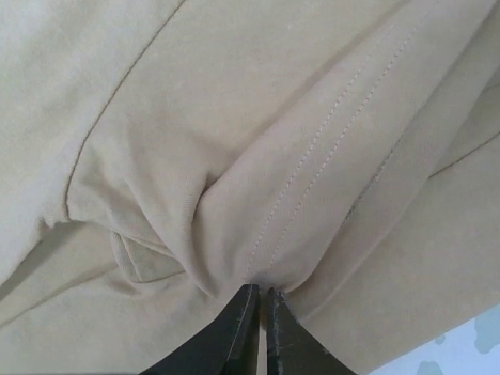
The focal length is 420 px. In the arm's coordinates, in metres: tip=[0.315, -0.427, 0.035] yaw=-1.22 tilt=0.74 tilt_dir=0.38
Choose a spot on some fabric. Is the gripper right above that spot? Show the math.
Fabric: pixel (375, 142)
Where the gripper would land: (265, 283)
Gap right in the picture ≈ 0.038 m
Gap up in the picture ≈ 0.053 m
Picture right, in the arm's axes = (cos(yaw), sin(yaw)) = (cos(-1.22), sin(-1.22)) = (0.344, -0.939)
Picture up, in the arm's axes = (-sin(yaw), cos(yaw)) = (0.939, 0.344)
Move = gap right * picture right + gap up * picture up = 0.038 * (0.344, -0.939) + 0.053 * (0.939, 0.344) = (0.063, -0.017) m
Target = tip + move = (0.315, -0.427) + (0.063, -0.017) = (0.378, -0.444) m
Length of the move = sqrt(0.063^2 + (-0.017)^2) = 0.065 m
Lined up (within 0.02 m)? 0.065 >= 0.02, so no
